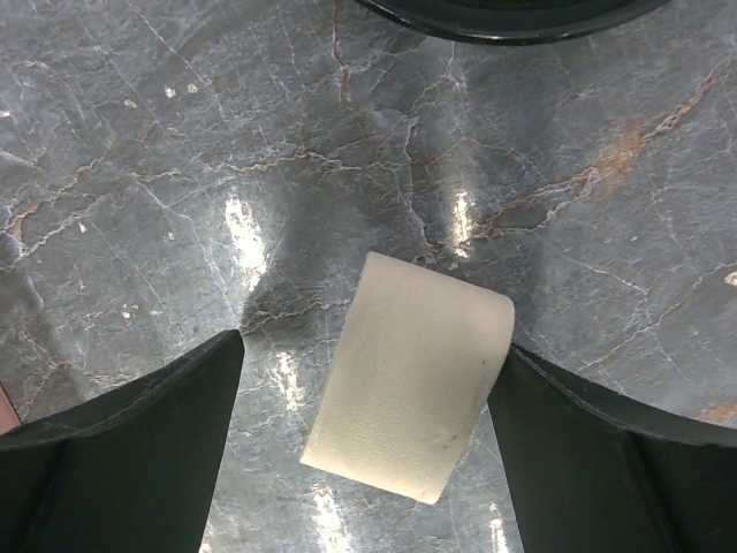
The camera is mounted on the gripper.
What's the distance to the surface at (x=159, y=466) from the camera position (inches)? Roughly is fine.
approximately 3 inches

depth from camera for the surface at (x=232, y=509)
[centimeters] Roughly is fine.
approximately 18 centimeters

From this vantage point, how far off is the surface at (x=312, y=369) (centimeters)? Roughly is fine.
approximately 16 centimeters

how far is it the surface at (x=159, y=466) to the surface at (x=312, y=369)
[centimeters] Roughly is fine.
approximately 8 centimeters

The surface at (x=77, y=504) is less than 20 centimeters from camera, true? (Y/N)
Y

